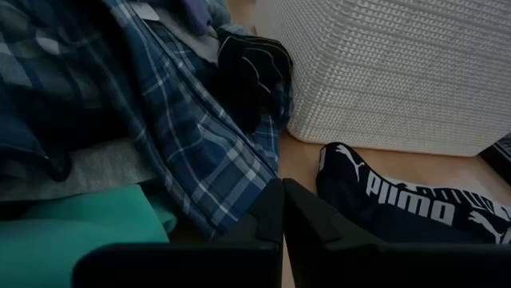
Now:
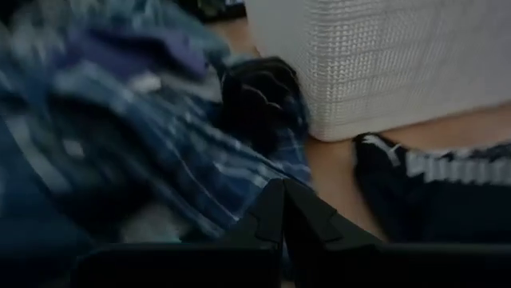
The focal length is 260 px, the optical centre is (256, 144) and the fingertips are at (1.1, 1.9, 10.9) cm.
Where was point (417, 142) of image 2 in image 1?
[377, 166]
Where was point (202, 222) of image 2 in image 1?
[168, 177]
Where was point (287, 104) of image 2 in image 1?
[275, 91]
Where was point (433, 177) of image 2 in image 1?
[386, 200]
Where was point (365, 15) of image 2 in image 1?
[380, 31]
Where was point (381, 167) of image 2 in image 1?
[344, 178]
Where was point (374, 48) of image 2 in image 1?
[375, 66]
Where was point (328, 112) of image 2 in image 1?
[312, 112]
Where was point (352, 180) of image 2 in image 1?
[313, 182]
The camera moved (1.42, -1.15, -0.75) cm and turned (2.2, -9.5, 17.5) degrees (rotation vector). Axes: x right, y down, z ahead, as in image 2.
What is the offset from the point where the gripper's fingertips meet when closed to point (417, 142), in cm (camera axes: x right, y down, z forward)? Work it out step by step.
In image 1: (377, 166)
Lens distortion: small
Without the rotation = (377, 166) rotated by (-2.2, 9.5, -17.5) degrees = (437, 130)
Parallax in x = 437 - 417 = 20 px
Pixels from centre = 437 - 256 = 181 px
Depth = (focal length * move right - pixels from centre * move ahead) / parallax = (260 * 1.42 - 181 * (-0.75)) / 20 = (369.2 - (-135.75)) / 20 = 504.95 / 20 = 25.2 cm
Right of the camera ~ 15.8 cm
Down from the camera ~ -0.3 cm
From the fingertips = (right, down, depth) - fingertips = (15.8, -0.3, 25.2) - (1.1, 1.9, 10.9) = (14.7, -2.2, 14.3) cm
Between the fingers? no
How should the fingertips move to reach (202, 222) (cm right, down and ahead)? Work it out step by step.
In image 1: (168, 177)
Lens distortion: small
Without the rotation = (168, 177) rotated by (-2.2, 9.5, -17.5) degrees = (228, 203)
Parallax in x = 228 - 202 = 26 px
Pixels from centre = 228 - 256 = -28 px
Depth = (focal length * move right - pixels from centre * move ahead) / parallax = (260 * 1.42 - (-28) * (-0.75)) / 26 = (369.2 - 21) / 26 = 348.2 / 26 = 13.4 cm
Right of the camera = (x - centre x) * depth / focal length = (202 - 256) * 13.4 / 260 = -2.8 cm
Down from the camera = (y - centre y) * depth / focal length = (222 - 144) * 13.4 / 260 = 4.0 cm
From the fingertips = (right, down, depth) - fingertips = (-2.8, 4.0, 13.4) - (1.1, 1.9, 10.9) = (-3.9, 2.1, 2.5) cm
Between the fingers? no
